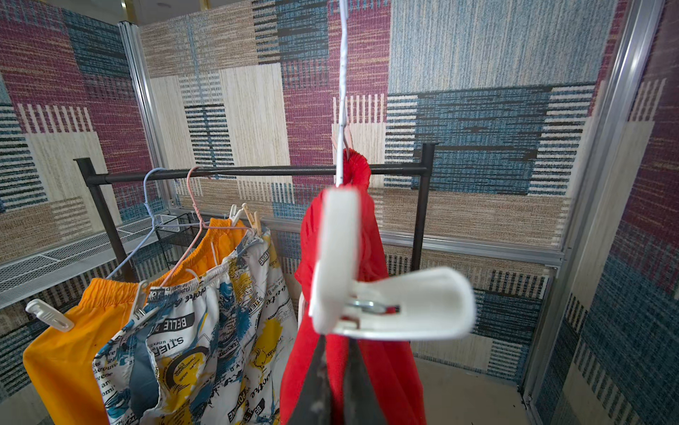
### How far into the scene is the surface at (95, 32), counting from the camera? Give it in inches.
about 25.8 in

### Can you see whether the surface at (112, 312) or the surface at (436, 58) is farther from the camera?
the surface at (436, 58)

### Kindly provide the distance between the surface at (112, 312) and the surface at (478, 387). Give it in inches.
about 33.6 in

### Pick the farther one: the surface at (478, 387) or the surface at (601, 311).
the surface at (478, 387)

### the camera and the surface at (600, 309) less than 40 in apart? Return a boolean.
true

### Is the separation between the surface at (577, 269) and the camera under 35 in? Return a boolean.
true

### If you measured straight from the surface at (436, 58) to the surface at (600, 309) with a ruler, what would you get? Give it in inches.
about 22.3 in

